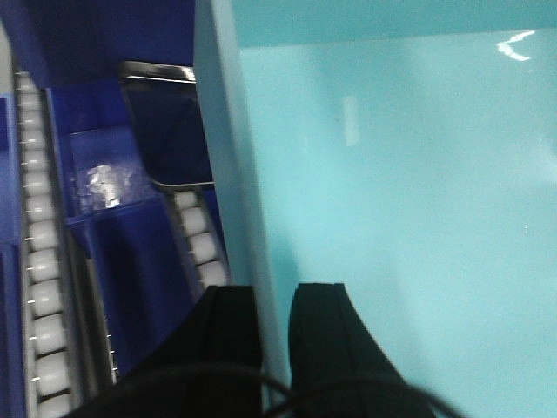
Input: Identify the one closer to the camera: the spot at pixel [418, 34] or the spot at pixel [382, 308]. Tell me briefly.
Output: the spot at pixel [382, 308]
Input: What's the range from the camera to the steel tray at [166, 131] (centimetres)? Round it. Tell me briefly.
Output: Approximately 50 cm.
Input: How far away does the spot at pixel [506, 311] sit from the point where this was shot (centimetres)? Round it. Tell me briefly.
Output: 20 cm.
Input: closer one? the spot at pixel [74, 385] / the spot at pixel [514, 156]
Answer in a sentence.
Output: I'd say the spot at pixel [514, 156].
Input: how far past the spot at pixel [327, 245] is the spot at pixel [99, 29], depth-wise
I need it in centimetres. Round it. Answer in a sentence.
Output: That's about 28 cm.
